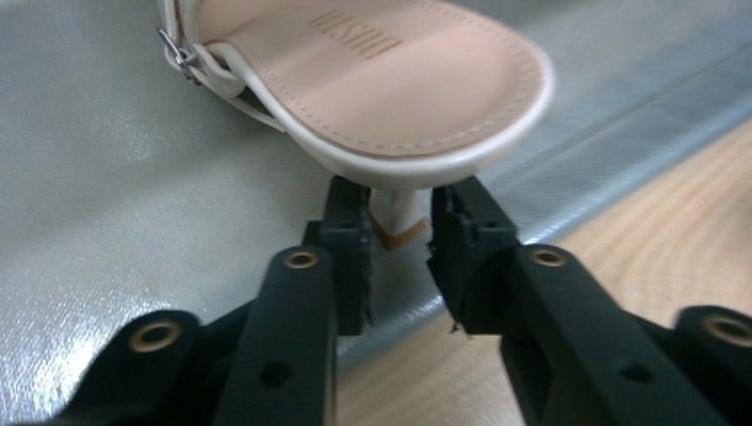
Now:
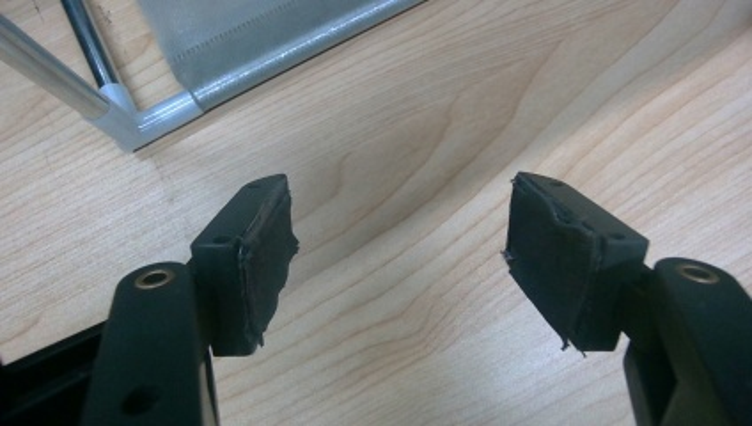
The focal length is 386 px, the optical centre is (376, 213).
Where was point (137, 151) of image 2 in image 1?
out of view
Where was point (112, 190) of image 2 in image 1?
out of view
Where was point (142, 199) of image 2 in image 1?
out of view
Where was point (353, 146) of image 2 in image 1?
out of view
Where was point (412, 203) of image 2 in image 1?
out of view
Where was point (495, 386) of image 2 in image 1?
out of view
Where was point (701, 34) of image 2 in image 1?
out of view
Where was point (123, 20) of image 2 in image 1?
out of view
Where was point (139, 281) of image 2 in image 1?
on the gripper
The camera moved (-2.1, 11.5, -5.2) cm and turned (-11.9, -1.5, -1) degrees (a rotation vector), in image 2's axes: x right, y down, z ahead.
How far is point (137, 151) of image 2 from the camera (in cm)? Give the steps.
Same point in image 1: out of view, so can't triangulate
Estimated depth ≈ 16.2 cm
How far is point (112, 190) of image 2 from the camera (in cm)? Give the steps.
Same point in image 1: out of view, so can't triangulate
Estimated depth ≈ 15.9 cm
